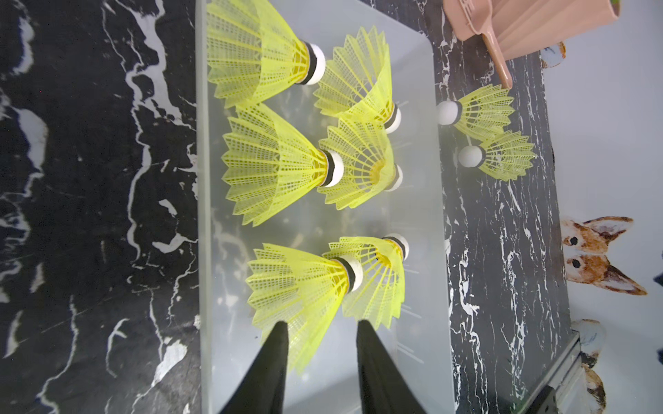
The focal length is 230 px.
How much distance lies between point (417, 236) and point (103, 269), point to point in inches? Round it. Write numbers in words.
Eight inches.
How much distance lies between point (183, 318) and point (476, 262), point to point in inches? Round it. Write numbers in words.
Thirteen inches.
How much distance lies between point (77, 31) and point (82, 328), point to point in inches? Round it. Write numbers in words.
Six inches.
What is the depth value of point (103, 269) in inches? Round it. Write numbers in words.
Five inches.
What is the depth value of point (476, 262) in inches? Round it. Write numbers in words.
Twelve inches.
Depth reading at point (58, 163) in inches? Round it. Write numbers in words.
Five inches.
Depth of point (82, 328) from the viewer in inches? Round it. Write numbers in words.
Five inches.
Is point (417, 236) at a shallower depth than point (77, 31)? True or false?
False.
